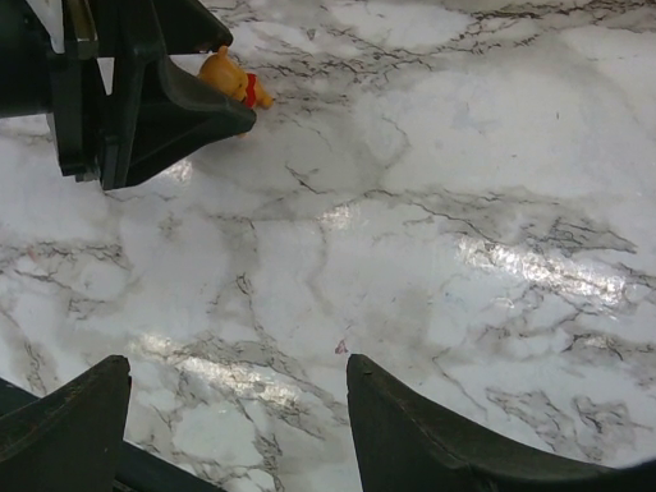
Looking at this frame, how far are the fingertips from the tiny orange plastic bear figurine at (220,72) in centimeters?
17.5
